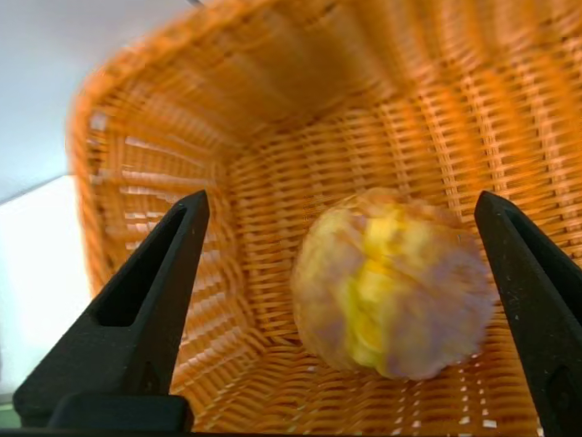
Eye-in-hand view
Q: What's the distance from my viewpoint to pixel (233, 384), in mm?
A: 203 millimeters
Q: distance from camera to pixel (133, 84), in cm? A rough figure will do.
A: 19 centimeters
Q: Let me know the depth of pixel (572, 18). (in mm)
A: 172 millimeters
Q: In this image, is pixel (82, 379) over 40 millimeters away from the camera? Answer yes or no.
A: yes
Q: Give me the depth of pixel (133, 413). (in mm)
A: 64 millimeters
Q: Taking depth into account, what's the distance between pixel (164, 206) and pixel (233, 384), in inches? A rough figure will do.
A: 4 inches
